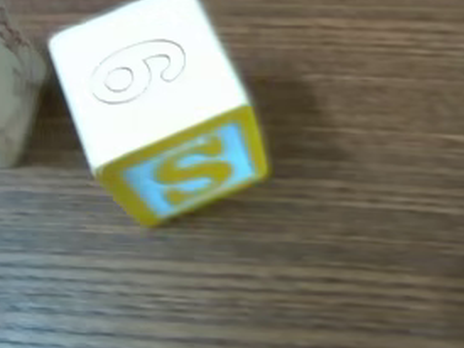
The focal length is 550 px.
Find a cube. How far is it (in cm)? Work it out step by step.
Position in the image: (157, 100)
Edges: (120, 8), (198, 205)
Span in pixels = sqrt((198 - 120)^2 + (205 - 8)^2) = 212 px
Actual span: about 4.1 cm
Depth = focal length * actual span / span in pixels = 550 * 4.1 / 212 = 10.6 cm
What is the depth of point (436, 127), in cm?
12.9
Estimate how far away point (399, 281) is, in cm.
11.6
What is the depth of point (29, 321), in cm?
11.6
